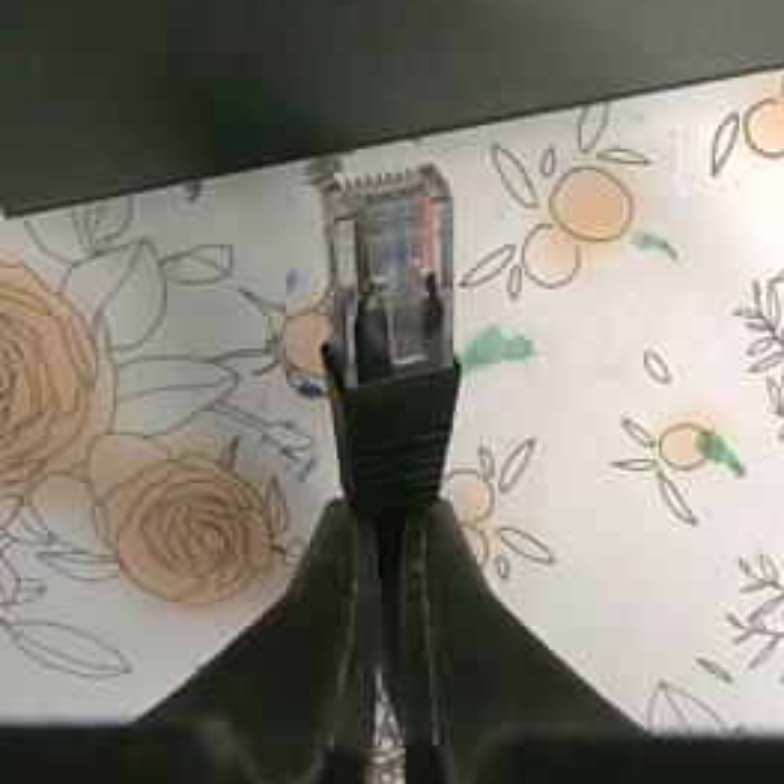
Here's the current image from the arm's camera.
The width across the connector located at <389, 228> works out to 13 millimetres.
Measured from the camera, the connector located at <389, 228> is 114 millimetres away.
